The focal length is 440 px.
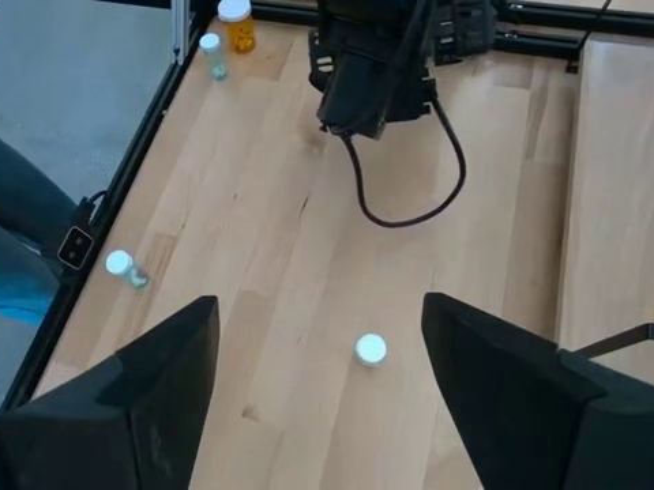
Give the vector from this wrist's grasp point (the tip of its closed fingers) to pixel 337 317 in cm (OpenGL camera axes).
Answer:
(1.0, -6.2, -37.7)

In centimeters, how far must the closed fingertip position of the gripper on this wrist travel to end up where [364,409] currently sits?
37.3

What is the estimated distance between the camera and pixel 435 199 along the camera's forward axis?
1.757ft

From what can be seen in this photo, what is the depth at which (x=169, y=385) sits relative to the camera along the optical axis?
6.9 cm

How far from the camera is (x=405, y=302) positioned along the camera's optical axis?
1.608 feet

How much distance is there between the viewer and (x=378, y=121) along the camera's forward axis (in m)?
0.365

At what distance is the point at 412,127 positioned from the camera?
0.576 metres

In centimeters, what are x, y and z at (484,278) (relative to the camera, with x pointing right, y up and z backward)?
(17.0, -3.6, -49.7)

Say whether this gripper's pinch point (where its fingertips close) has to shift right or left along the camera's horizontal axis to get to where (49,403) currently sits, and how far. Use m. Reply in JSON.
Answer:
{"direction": "left", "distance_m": 0.037}

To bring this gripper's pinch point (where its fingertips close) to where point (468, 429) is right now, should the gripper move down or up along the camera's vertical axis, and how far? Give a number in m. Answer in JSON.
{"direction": "down", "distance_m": 0.021}

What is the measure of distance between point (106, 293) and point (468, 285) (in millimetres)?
418

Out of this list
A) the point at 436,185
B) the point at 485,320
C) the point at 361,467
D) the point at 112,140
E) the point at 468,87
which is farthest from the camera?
the point at 112,140

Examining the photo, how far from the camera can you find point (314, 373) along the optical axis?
18.31 inches

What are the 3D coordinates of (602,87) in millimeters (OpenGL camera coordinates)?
(316, 181, -531)

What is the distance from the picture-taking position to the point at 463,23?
43.8cm

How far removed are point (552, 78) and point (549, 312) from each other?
0.313 meters

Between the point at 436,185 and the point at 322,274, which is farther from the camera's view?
the point at 436,185

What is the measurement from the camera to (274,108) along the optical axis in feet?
1.965

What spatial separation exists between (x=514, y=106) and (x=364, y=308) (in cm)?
32.7

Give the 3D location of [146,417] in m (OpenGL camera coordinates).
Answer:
(-0.026, -0.025, -0.062)

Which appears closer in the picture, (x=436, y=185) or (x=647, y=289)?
(x=647, y=289)

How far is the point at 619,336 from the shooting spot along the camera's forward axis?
1.046ft

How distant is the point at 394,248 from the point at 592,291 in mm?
194

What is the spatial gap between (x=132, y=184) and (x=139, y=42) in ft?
4.831

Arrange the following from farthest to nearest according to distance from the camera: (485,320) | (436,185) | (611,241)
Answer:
1. (436,185)
2. (611,241)
3. (485,320)

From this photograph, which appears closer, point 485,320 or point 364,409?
point 485,320

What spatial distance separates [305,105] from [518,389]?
0.567 meters
